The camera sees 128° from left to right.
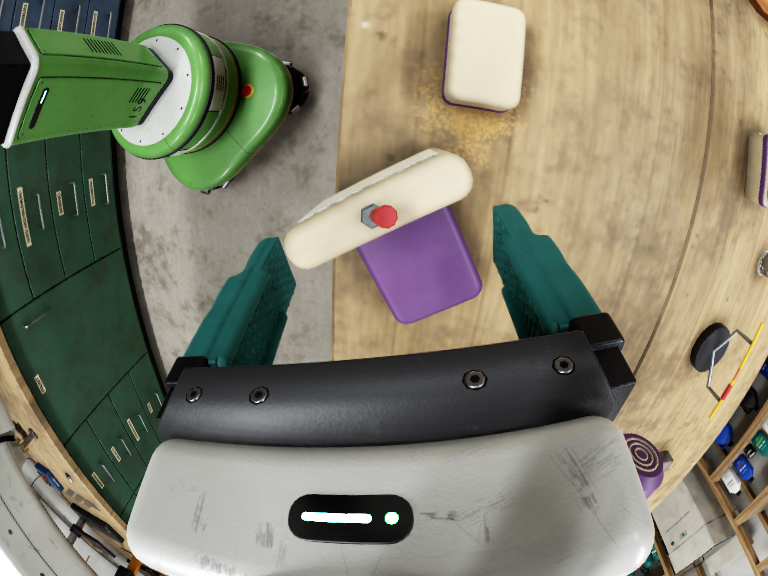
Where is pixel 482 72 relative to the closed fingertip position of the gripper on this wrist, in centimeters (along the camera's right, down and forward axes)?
(9.0, -18.1, 11.3)

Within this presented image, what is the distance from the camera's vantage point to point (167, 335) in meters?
1.617

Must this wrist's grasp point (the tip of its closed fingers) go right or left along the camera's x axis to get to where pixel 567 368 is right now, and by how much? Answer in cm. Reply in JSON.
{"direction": "right", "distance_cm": 3.3}

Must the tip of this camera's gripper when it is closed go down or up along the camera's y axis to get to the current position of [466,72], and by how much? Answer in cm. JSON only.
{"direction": "up", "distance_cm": 18.0}

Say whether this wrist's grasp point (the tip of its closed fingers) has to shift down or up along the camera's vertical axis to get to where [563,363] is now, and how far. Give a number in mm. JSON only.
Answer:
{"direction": "down", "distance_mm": 33}

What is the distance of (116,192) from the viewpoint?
126.2 centimetres

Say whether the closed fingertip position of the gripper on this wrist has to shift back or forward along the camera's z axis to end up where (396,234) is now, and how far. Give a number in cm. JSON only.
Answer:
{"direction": "forward", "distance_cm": 19.8}

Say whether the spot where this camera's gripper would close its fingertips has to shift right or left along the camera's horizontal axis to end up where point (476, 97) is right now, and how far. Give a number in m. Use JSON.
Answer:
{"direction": "right", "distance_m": 0.084}

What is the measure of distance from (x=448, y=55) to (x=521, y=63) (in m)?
0.072

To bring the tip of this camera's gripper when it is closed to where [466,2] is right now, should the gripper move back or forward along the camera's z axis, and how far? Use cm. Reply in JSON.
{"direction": "forward", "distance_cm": 8.3}

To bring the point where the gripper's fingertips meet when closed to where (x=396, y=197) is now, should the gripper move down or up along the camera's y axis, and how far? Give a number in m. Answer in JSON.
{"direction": "up", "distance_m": 0.043}

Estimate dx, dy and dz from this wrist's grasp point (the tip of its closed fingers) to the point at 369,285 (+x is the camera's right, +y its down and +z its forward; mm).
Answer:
(-19, 15, 269)

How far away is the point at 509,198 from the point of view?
364 millimetres

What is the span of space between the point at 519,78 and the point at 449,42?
7.7 cm

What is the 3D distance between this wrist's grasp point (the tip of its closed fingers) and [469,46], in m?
0.241

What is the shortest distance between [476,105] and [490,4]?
108 millimetres

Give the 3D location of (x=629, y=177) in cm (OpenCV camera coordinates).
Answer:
(30.7, -13.8, 33.7)

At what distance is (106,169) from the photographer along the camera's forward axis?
1.082 meters

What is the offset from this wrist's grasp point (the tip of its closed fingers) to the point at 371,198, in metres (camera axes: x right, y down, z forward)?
(-0.010, -0.042, 0.076)

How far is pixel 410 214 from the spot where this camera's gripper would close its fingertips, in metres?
0.087
